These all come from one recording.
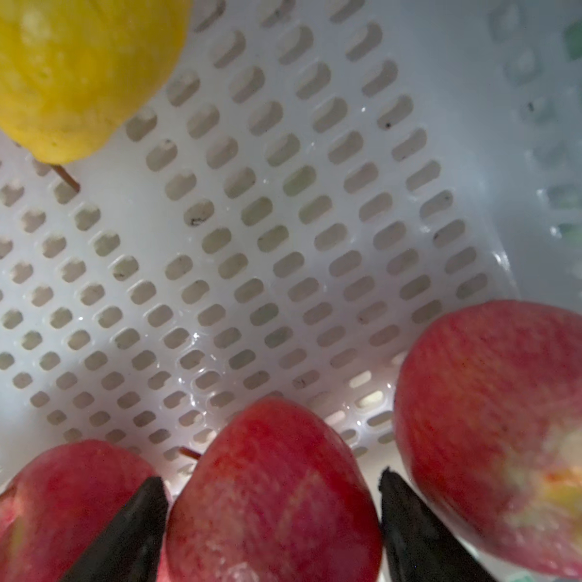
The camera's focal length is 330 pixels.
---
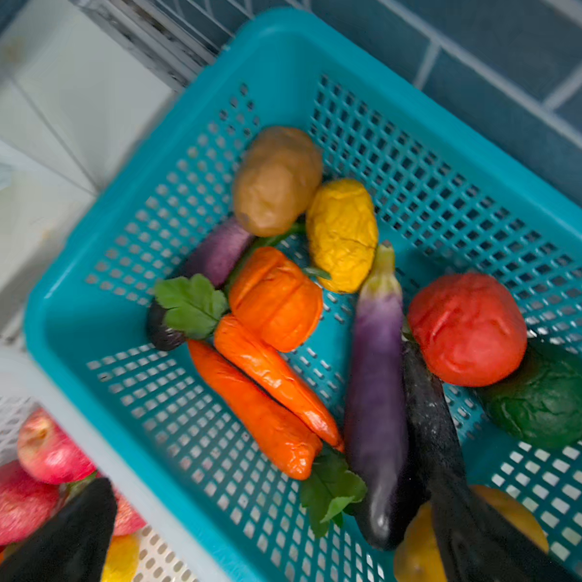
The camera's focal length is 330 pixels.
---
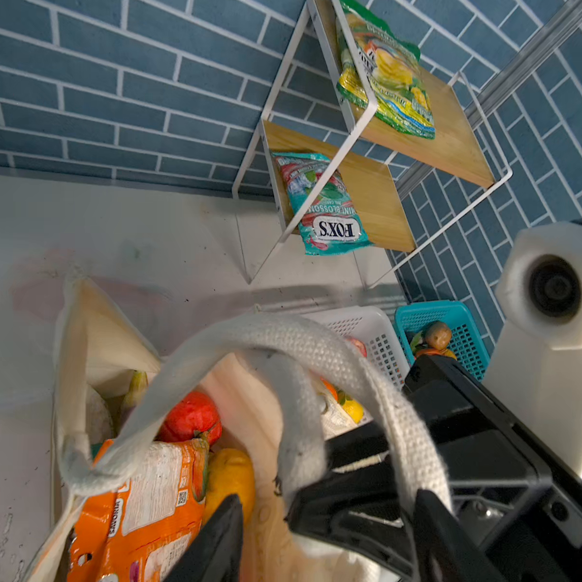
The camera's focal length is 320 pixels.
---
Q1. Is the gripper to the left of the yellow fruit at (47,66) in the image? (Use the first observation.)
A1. No

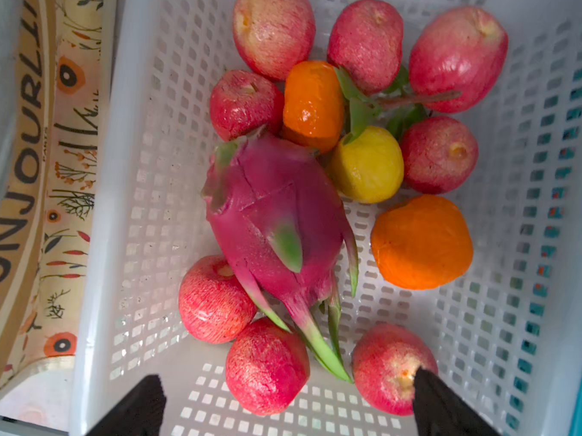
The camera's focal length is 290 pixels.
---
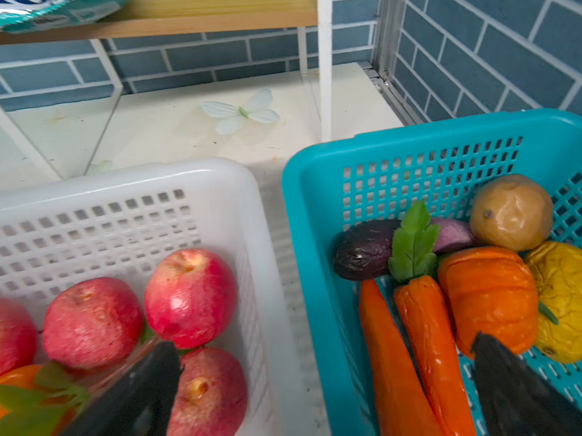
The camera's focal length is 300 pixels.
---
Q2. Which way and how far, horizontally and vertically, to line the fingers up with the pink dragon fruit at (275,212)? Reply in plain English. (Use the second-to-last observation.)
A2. 0.1 in to the left and 0.7 in up, then it's aligned.

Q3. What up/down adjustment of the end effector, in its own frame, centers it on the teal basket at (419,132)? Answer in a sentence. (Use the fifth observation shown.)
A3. Move 0.4 in up.

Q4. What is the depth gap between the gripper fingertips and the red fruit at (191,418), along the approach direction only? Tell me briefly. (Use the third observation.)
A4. Approx. 8.7 in.

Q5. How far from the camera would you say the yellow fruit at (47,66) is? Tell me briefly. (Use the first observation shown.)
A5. Estimated at 2.1 in.

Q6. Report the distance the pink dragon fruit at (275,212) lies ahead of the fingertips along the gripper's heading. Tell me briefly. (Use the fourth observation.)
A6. 3.4 in in the pointing direction.

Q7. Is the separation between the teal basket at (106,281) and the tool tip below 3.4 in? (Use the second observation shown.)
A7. No

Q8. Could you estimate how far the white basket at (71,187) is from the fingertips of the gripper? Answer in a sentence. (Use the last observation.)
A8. I'd put it at 7.9 in.

